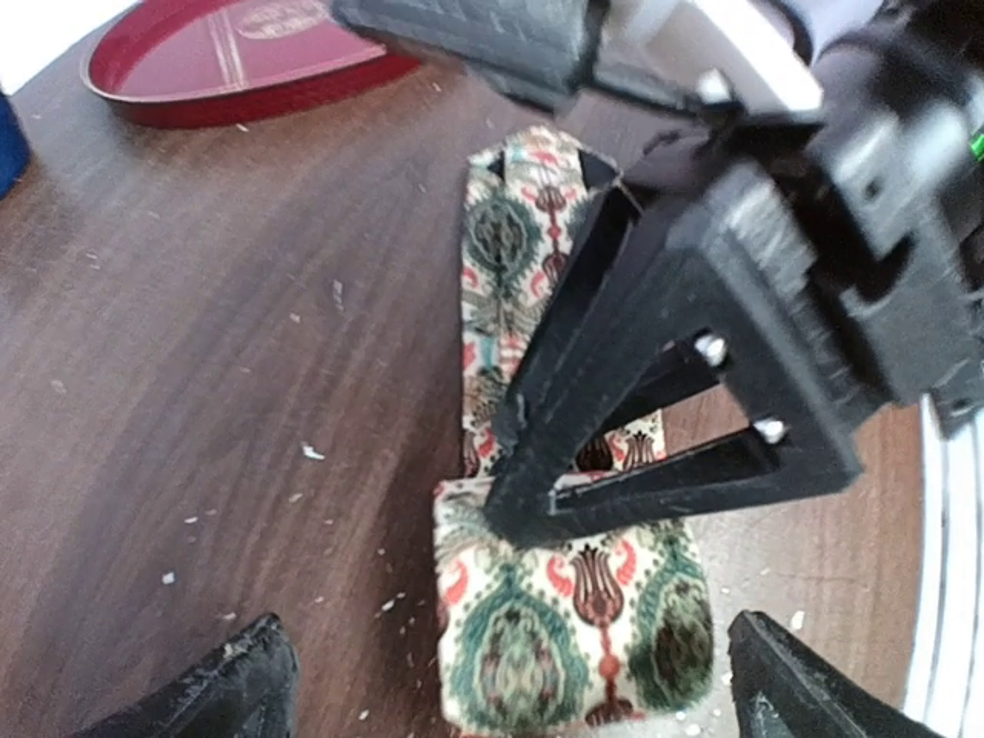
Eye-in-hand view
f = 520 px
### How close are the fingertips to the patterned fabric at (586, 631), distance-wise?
Approximately 20 mm.

